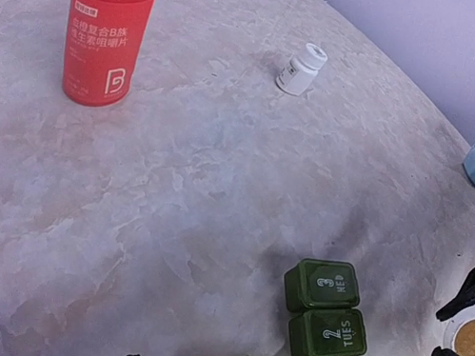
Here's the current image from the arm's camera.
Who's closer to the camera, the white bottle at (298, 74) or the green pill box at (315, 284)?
The green pill box
